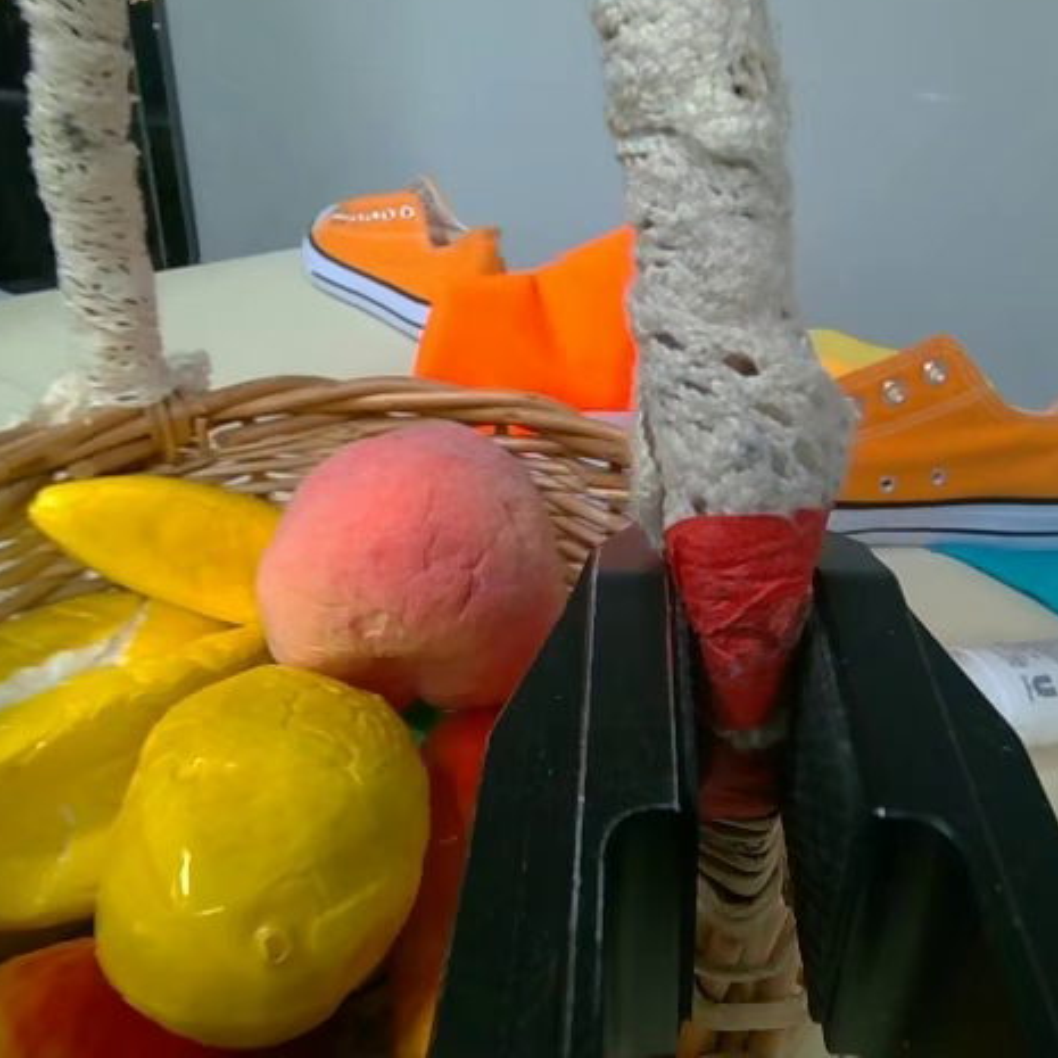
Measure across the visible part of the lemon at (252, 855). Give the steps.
Real size ≈ 4.6 cm
Endpoints: (120, 812), (407, 907)
Size in the image = sqrt((407 - 120)^2 + (907 - 812)^2) = 302 px
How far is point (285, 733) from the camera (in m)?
0.140
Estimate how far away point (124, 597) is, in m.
0.211
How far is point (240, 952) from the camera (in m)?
0.122
